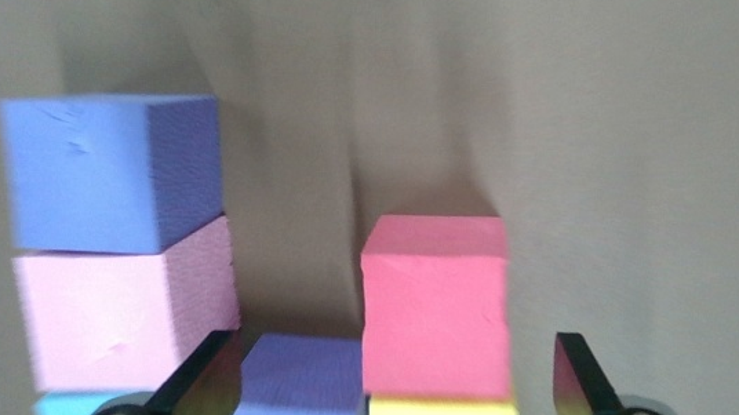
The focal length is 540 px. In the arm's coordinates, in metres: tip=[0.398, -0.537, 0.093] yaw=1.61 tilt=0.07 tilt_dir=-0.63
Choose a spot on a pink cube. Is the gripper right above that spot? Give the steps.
Pink cube: at (436, 331)
Where the gripper would land: (408, 309)
Gap right in the image ~ 0.011 m
Gap up in the image ~ -0.009 m
Image right, in the arm's axes = (cos(yaw), sin(yaw)) = (cos(1.61), sin(1.61)) = (-0.039, 0.999)
Image up, in the arm's axes = (-sin(yaw), cos(yaw)) = (-0.999, -0.039)
Move = gap right * image right + gap up * image up = 0.011 * (-0.039, 0.999) + (-0.009) * (-0.999, -0.039) = (0.009, 0.011) m
Target = tip + move = (0.398, -0.537) + (0.009, 0.011) = (0.407, -0.526) m
Length of the move = sqrt(0.009**2 + 0.011**2) = 0.014 m
Lined up (within 0.02 m)? 0.014 < 0.02, so yes
